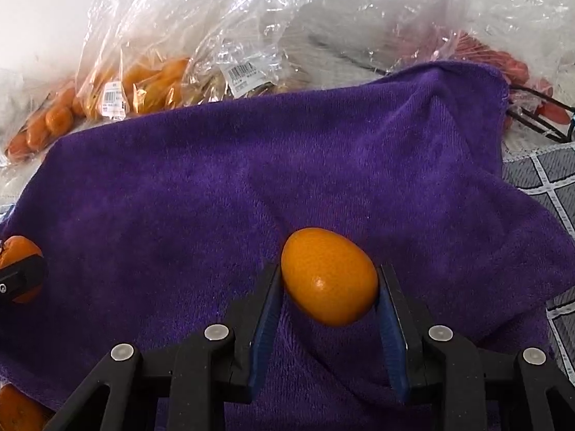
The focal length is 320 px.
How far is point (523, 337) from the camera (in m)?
0.092
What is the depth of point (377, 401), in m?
0.105
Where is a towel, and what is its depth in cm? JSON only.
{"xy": [157, 219], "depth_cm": 18.4}
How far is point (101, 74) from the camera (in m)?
0.261
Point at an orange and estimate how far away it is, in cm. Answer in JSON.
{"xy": [329, 277], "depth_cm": 10.1}
